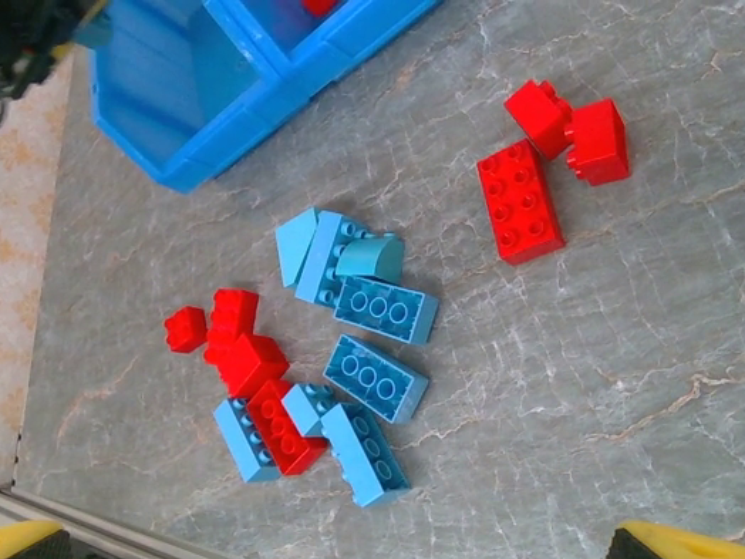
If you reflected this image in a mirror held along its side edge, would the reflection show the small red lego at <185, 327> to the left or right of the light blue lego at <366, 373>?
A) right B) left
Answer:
A
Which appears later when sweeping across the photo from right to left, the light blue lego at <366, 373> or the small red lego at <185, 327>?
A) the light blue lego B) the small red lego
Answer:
B
